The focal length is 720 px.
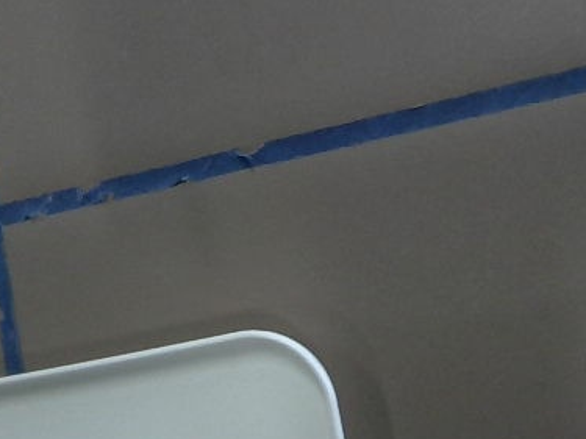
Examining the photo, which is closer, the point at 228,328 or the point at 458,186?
the point at 458,186

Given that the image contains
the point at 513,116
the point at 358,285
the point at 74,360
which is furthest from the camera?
the point at 74,360

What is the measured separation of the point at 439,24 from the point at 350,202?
8.3cm

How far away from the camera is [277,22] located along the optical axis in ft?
1.026

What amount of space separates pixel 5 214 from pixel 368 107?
0.180 m

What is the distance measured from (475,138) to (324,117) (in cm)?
6.5

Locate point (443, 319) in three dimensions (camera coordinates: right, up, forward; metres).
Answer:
(0.061, -0.041, 0.293)

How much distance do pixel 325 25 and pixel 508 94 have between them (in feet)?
0.273

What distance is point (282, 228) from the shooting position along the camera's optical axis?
313 millimetres

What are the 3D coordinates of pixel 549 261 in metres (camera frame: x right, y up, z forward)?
(0.102, -0.017, 0.280)

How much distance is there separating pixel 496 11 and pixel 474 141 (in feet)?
0.176

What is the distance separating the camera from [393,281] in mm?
299

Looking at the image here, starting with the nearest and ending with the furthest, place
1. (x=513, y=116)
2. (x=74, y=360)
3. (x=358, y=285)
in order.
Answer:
(x=513, y=116) < (x=358, y=285) < (x=74, y=360)

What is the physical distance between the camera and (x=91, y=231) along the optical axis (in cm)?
34.1

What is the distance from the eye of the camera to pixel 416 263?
0.296 m

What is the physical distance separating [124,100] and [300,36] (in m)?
0.087

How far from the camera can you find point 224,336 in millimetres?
313

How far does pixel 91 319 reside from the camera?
0.342 meters

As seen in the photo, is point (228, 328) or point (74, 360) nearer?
point (228, 328)

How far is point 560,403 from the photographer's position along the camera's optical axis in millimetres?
279

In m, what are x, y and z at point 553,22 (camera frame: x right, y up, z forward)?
(0.104, 0.079, 0.277)

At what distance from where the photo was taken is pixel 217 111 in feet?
1.056
